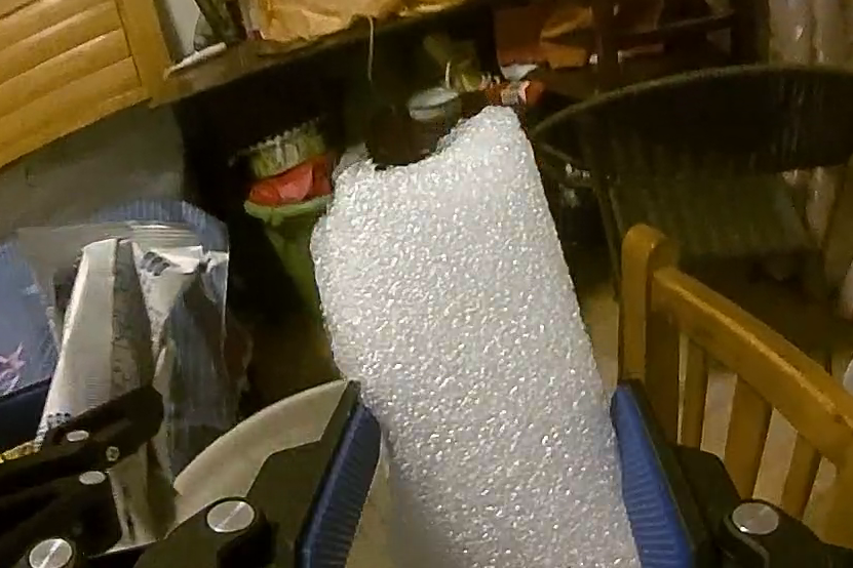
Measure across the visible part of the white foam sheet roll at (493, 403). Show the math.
Physical size ≈ 4.2 cm
Edges: (388, 436), (598, 372)
Apparent size = √((598 - 388)² + (436 - 372)²) = 220 px
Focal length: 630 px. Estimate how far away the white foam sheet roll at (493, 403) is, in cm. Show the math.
Depth = focal length × physical size / apparent size = 630 × 4.2 / 220 = 12.0 cm
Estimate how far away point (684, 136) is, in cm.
66.9
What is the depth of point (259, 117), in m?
1.328
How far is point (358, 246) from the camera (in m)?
0.132
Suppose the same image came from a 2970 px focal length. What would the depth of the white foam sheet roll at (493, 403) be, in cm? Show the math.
Depth = focal length × physical size / apparent size = 2970 × 4.2 / 220 = 56.7 cm
